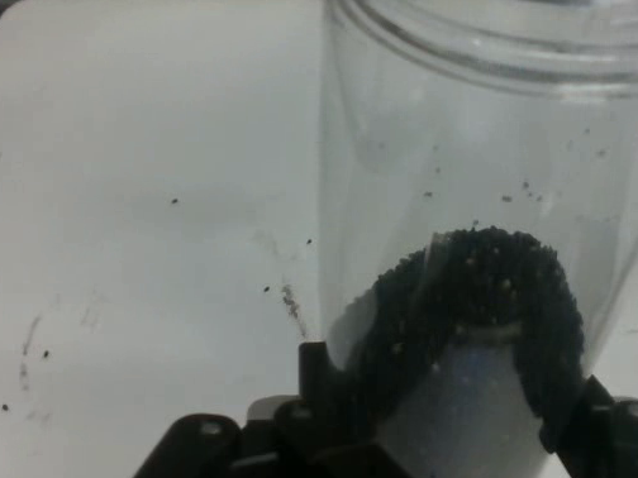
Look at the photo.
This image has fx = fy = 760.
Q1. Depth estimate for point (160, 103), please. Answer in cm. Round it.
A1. ~46 cm.

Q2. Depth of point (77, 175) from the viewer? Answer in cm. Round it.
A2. ~42 cm.

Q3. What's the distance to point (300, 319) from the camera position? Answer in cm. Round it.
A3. ~35 cm.

